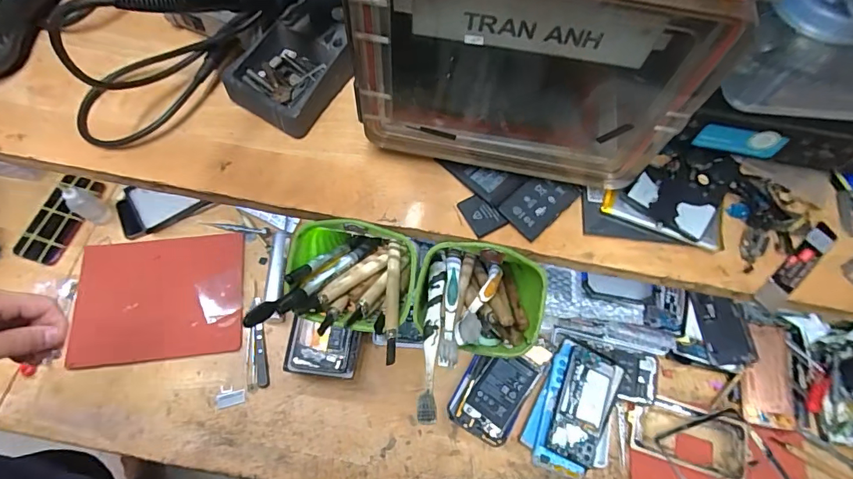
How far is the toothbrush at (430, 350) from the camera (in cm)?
37.1
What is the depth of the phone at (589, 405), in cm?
66.0
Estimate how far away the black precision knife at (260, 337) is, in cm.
71.5
